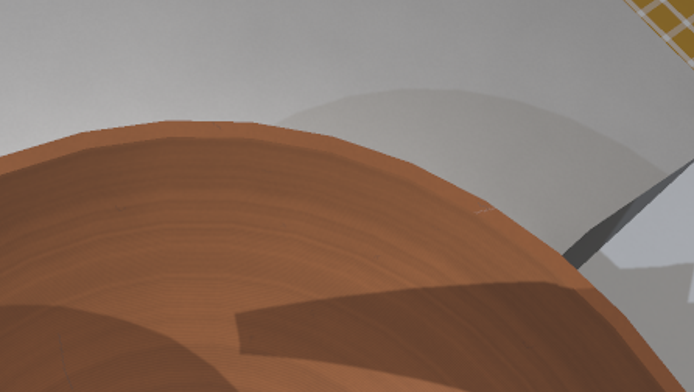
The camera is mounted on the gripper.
Judging by eye, the spot at pixel 536,92 is 0.22 metres from the camera.
The distance separating the spot at pixel 494,147 and the spot at pixel 231,127 is roughly 0.09 metres.
The photo places the spot at pixel 604,310 at a depth of 0.14 metres.
